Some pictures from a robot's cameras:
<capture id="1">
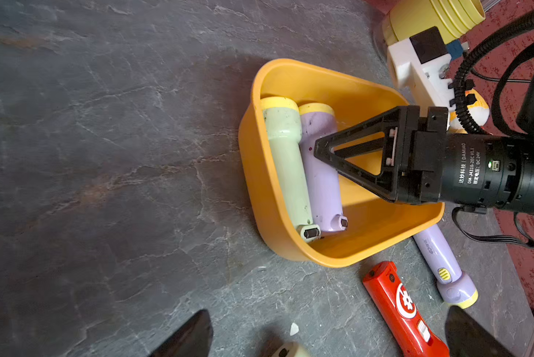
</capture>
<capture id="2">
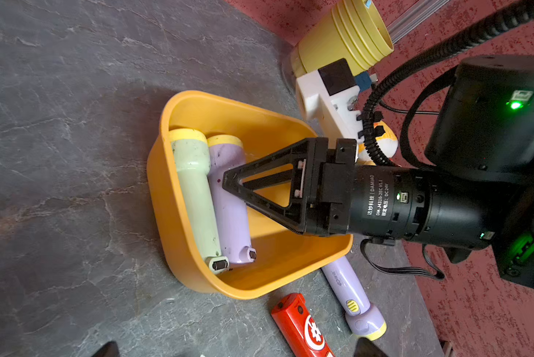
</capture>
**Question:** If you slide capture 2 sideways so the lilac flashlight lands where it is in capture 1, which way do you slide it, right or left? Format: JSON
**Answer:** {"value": "right"}

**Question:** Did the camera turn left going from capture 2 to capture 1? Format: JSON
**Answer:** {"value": "yes"}

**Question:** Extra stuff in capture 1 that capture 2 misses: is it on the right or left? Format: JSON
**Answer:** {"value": "left"}

